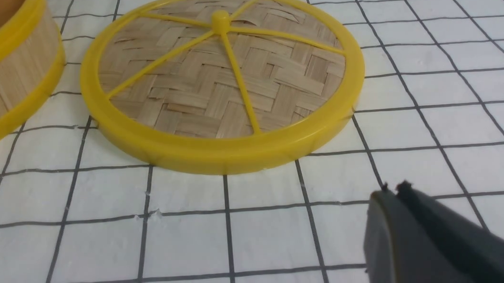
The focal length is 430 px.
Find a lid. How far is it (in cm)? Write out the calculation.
Position in the image: (222, 63)
Opposite edges: (96, 57), (363, 75)
Span in the image = sqrt((363 - 96)^2 + (75 - 57)^2) = 268 px
True span ≈ 20.8 cm
Distance = focal length * true span / span in the image = 430 * 20.8 / 268 = 33.4 cm
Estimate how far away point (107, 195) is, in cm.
27.3
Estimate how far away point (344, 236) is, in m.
0.24
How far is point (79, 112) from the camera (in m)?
0.33
